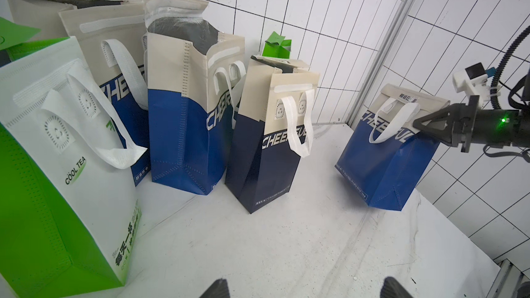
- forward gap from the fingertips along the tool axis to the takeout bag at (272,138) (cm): 28.5
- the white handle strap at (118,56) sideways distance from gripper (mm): left by 262
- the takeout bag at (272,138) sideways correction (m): left by 0.041
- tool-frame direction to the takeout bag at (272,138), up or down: down
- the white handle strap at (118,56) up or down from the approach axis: up
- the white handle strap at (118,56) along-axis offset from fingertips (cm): 28.0
